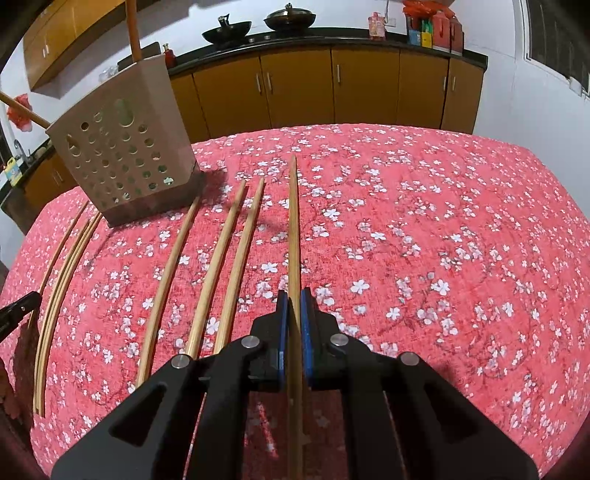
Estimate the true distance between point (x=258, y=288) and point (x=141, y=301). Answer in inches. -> 3.7 inches
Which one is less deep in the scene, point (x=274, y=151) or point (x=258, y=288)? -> point (x=258, y=288)
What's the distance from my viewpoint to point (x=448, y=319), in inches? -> 4.3 inches
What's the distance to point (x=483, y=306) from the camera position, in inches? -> 4.2 inches
